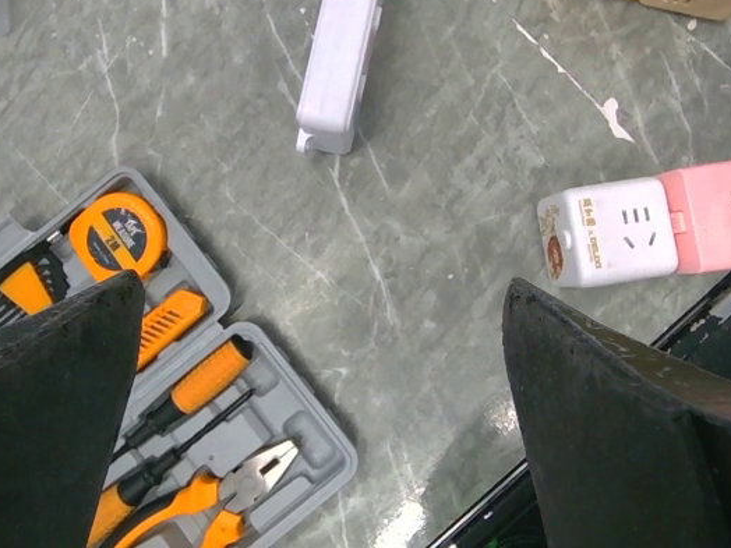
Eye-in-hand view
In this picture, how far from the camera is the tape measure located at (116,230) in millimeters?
Roughly 388 millimeters
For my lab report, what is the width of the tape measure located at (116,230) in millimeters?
Roughly 57 millimeters
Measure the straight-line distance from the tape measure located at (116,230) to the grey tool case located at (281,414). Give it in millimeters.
Roughly 159 millimeters
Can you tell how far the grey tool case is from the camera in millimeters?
Roughly 388 millimeters
